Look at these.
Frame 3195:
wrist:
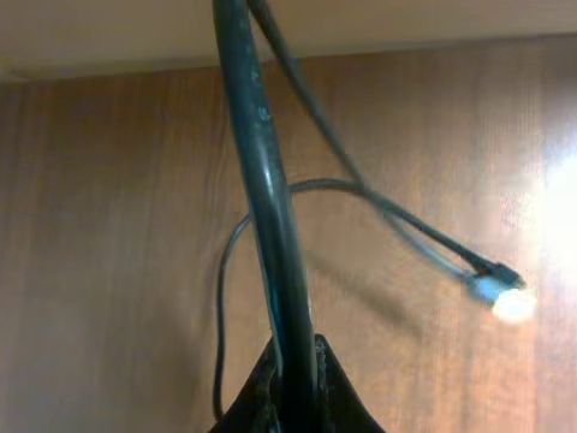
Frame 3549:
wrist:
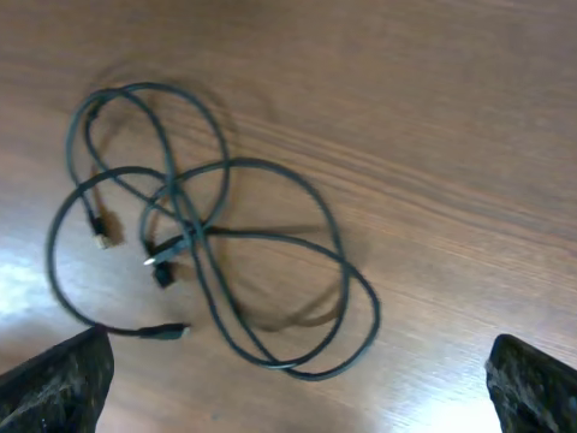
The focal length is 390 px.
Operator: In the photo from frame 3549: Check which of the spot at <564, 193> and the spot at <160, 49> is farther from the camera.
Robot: Probably the spot at <160, 49>.
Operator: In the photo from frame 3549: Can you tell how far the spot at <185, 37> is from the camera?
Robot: The spot at <185, 37> sits about 361 millimetres away.
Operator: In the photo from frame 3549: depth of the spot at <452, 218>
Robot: I'd estimate 318 millimetres.
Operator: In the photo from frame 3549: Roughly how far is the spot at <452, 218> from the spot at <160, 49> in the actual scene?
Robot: Just about 303 millimetres.
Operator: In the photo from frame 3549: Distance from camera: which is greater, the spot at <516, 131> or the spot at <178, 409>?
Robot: Looks like the spot at <178, 409>.
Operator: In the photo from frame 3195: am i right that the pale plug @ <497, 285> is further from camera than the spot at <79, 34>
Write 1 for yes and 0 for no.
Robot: 0
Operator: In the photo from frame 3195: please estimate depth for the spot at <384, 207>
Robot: The camera is 350 millimetres from the spot at <384, 207>.
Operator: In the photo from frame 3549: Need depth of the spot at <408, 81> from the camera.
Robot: It's roughly 323 millimetres from the lens.
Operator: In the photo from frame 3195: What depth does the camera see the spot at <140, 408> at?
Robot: Estimated at 419 millimetres.
